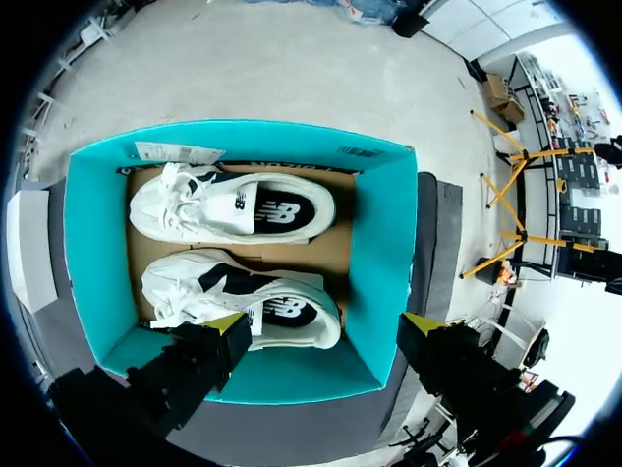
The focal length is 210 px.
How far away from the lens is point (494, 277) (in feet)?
3.699

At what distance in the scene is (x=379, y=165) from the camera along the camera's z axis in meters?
0.229

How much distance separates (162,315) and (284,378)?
0.173 metres

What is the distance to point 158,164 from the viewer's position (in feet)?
0.747

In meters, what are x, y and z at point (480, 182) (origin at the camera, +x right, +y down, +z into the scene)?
(1.469, -0.469, 1.324)

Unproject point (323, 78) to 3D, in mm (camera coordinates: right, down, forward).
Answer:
(61, -987, 1038)

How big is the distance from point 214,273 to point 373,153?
0.760 ft

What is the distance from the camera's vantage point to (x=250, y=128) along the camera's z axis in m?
0.153

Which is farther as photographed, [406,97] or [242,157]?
[406,97]

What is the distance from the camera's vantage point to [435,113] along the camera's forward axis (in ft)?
3.928

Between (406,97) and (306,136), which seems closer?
(306,136)

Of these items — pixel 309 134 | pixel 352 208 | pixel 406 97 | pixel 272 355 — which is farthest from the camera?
pixel 406 97

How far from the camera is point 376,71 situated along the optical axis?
1092 mm

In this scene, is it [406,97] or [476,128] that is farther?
[476,128]

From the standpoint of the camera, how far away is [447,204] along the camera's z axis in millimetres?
369

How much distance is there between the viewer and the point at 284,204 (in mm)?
255

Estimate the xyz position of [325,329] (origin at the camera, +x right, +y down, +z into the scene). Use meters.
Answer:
(0.015, 0.108, 0.213)

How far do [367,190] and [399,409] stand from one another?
2.077 feet

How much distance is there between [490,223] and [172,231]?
2.191 metres

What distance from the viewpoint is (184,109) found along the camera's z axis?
904mm

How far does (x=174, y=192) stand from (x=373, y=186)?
24.2cm

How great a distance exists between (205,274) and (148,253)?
0.449 feet

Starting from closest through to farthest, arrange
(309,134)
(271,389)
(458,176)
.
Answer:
(309,134) → (271,389) → (458,176)
